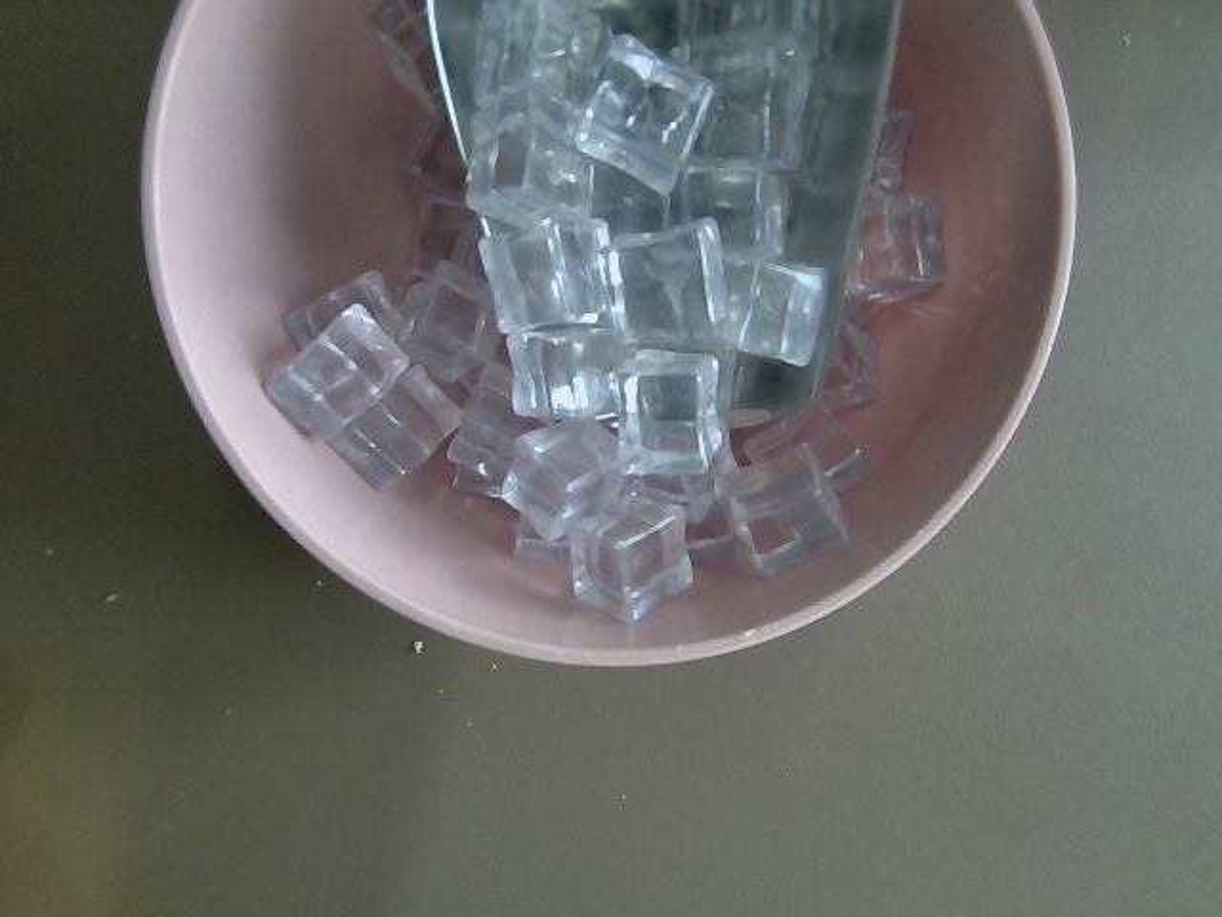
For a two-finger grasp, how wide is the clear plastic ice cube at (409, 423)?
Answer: ~1.9 cm.
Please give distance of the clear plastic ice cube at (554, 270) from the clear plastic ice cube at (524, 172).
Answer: ~2.3 cm.
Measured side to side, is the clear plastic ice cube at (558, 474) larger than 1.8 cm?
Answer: Yes.
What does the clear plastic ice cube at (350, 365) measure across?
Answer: ~2.1 cm.
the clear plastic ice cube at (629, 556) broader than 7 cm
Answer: No.
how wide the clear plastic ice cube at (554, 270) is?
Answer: ~2.8 cm.
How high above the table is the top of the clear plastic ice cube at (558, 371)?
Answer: ~8.6 cm.
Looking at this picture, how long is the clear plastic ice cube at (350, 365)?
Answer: ~3.1 cm.
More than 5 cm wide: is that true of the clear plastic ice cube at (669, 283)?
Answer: No.
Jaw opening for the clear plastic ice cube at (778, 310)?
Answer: ~2.2 cm.
